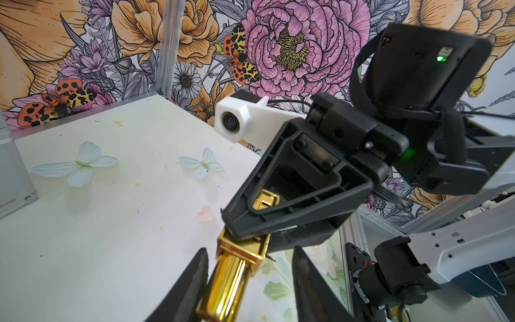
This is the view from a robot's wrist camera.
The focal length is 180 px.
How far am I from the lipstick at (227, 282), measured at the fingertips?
From the end effector fingertips to the lipstick at (227, 282) it is 2.0 cm.

